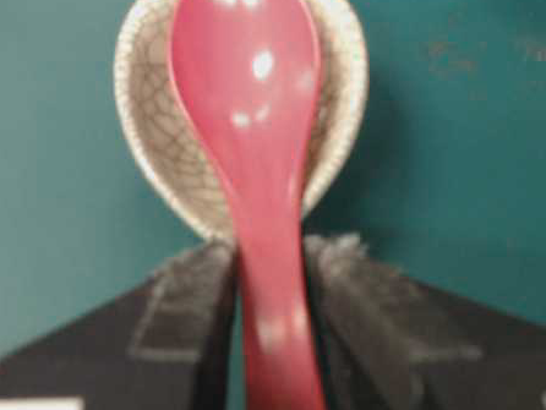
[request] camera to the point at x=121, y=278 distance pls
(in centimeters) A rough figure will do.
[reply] 20
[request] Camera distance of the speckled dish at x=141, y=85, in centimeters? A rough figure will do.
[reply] 21
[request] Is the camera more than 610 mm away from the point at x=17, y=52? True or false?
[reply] false
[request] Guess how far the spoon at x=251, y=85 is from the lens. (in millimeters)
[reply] 197
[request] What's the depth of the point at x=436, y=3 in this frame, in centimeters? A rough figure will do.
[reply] 26
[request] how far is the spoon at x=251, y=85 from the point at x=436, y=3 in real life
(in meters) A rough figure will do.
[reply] 0.10
